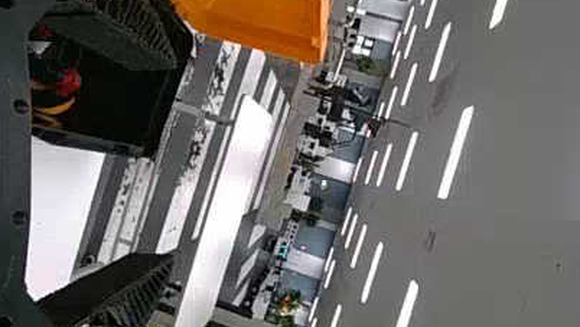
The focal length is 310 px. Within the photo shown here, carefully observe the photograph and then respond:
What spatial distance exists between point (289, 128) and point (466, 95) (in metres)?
3.578

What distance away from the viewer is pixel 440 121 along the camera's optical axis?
5.255 meters

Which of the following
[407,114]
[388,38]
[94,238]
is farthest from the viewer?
[388,38]

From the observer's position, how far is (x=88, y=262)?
1741mm

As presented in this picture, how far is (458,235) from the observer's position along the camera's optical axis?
3.390 metres

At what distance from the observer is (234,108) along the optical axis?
3.329 metres

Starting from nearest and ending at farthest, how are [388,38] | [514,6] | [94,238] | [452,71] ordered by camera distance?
1. [94,238]
2. [514,6]
3. [452,71]
4. [388,38]

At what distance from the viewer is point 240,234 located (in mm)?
5900

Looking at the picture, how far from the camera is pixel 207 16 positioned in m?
0.413

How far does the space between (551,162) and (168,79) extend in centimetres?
287.6

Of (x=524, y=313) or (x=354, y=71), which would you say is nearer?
(x=524, y=313)

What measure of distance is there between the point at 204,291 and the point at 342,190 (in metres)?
11.993

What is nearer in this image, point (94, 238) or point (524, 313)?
point (94, 238)

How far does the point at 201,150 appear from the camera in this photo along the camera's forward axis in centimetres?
282.4

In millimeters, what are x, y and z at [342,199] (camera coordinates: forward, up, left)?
(13106, -1512, -2204)

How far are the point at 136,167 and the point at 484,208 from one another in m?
3.095

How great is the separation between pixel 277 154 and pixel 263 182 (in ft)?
2.343

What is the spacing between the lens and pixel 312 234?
12964 millimetres

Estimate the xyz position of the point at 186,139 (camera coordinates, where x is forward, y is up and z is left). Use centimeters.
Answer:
(248.8, 19.5, 81.8)

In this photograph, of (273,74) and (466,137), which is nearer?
(466,137)

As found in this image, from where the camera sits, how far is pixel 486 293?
8.482ft

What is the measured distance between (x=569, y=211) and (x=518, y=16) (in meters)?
2.770

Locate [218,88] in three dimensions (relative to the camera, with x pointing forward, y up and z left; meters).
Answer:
(2.780, 0.667, 0.634)
